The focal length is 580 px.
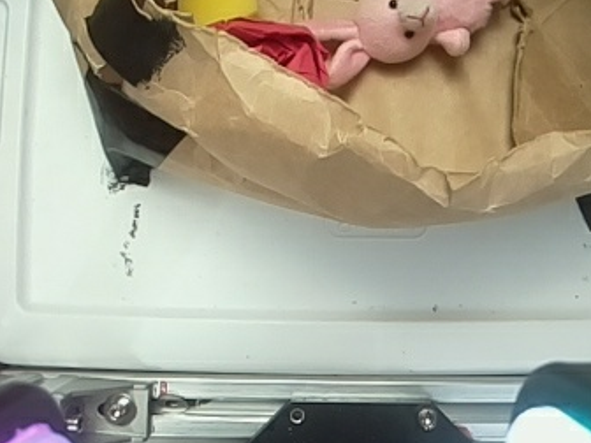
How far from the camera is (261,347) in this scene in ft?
0.907

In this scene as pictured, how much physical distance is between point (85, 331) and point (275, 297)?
0.093 metres

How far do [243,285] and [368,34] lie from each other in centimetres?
13.2

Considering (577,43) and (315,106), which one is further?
(577,43)

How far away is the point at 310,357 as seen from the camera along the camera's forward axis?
276 mm

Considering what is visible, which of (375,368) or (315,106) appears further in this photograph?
(375,368)

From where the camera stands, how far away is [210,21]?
26.0cm

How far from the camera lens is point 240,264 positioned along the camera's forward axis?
28.0 cm

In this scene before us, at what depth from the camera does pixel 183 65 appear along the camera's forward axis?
18.1 centimetres

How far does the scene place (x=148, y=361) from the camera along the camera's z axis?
10.84 inches

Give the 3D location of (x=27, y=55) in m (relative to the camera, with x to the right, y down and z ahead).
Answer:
(-0.138, -0.086, 0.289)

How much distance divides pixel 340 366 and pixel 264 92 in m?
0.151

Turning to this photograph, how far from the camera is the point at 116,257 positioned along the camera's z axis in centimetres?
28.0

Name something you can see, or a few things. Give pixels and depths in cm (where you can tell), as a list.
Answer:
- crumpled brown paper bin (319, 152)
- white counter (356, 292): 27.9 cm
- bunny (419, 4): 25.4 cm

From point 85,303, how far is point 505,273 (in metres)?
0.204

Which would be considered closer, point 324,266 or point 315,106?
point 315,106

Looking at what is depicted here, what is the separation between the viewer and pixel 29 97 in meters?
0.287

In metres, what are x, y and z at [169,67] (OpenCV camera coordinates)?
(-0.040, -0.049, 0.182)
